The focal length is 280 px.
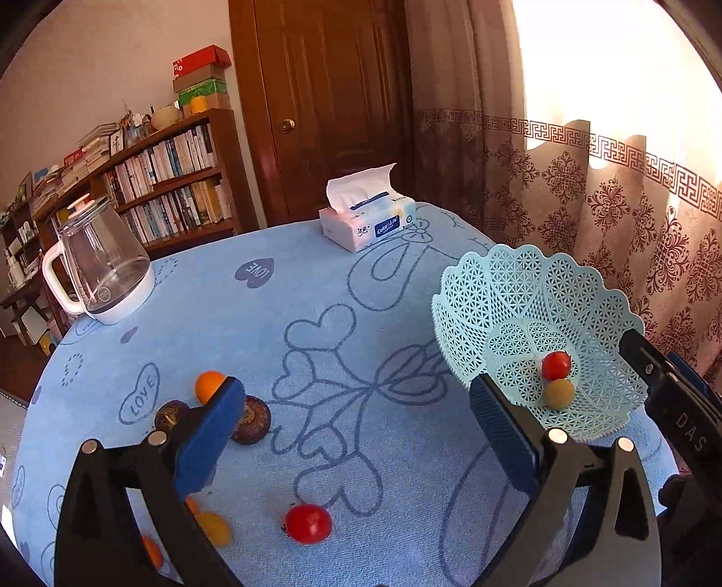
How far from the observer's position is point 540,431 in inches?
2.52

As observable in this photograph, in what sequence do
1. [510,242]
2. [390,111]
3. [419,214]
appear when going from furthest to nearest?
1. [390,111]
2. [510,242]
3. [419,214]

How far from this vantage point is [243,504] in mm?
145

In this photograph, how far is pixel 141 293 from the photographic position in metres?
0.350

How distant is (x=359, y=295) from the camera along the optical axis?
12.40 inches

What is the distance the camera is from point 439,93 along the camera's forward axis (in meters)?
0.769

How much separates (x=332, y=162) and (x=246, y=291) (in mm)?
1096

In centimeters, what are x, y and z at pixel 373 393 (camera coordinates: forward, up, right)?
(21.7, -8.1, 1.1)

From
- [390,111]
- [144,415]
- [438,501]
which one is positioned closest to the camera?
[438,501]

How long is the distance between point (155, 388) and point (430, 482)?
278 mm

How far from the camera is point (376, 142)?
120.7 centimetres

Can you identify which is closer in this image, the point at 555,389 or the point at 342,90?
the point at 555,389

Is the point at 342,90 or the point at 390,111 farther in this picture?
the point at 390,111

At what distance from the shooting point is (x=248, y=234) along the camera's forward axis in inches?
19.11

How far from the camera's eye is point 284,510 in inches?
5.66

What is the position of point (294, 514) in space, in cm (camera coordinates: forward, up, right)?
(12.6, -13.2, -3.9)

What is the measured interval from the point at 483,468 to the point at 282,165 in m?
1.386

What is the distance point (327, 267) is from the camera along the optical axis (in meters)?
0.370

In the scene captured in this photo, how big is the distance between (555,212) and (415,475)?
770 mm

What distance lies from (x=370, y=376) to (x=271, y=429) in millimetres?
95

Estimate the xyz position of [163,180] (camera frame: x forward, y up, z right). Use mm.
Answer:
(1004, 542, -934)

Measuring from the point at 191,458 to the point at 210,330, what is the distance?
265mm

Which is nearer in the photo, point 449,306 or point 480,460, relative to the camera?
point 480,460
